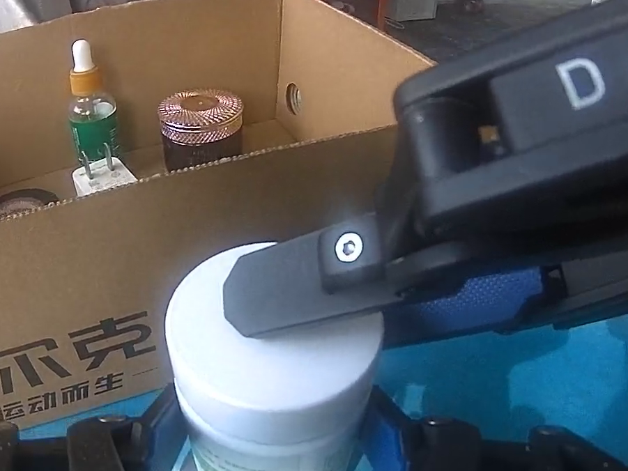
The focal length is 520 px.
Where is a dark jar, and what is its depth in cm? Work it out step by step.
Pixel: (201, 132)
Endpoints: (161, 133), (242, 123)
Size in pixels = √((242 - 161)² + (133 - 123)²) = 82 px
Physical size ≈ 5.4 cm
Distance = focal length × physical size / size in pixels = 520 × 5.4 / 82 = 34.2 cm
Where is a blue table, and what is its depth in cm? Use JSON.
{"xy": [580, 391], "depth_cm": 23.0}
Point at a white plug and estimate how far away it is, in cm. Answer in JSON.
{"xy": [103, 174], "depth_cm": 27.1}
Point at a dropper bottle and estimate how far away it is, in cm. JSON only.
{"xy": [90, 111], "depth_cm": 31.5}
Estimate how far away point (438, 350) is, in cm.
25.0
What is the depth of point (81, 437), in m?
0.093
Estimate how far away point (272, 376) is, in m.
0.108
